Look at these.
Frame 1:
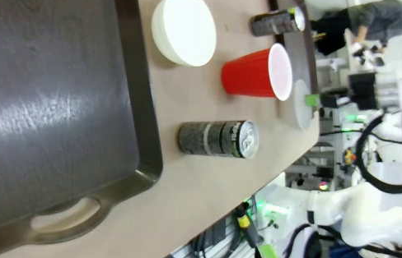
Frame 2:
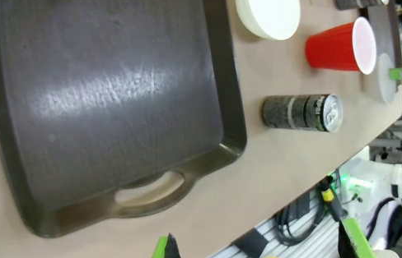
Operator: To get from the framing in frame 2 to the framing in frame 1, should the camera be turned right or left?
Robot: right
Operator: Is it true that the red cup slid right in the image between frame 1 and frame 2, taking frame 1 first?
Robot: yes
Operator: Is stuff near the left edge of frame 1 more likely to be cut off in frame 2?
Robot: no
